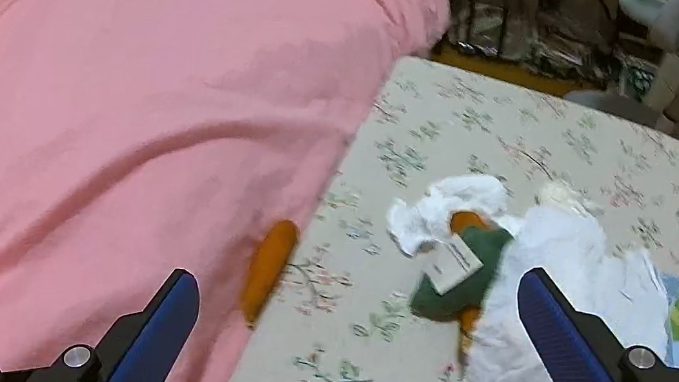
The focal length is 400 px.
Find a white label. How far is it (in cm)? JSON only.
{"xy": [450, 265], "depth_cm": 23.4}
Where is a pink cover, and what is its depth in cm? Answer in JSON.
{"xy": [81, 128], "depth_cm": 23.1}
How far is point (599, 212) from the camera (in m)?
0.317
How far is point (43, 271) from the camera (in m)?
0.166
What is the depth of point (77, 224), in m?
0.192
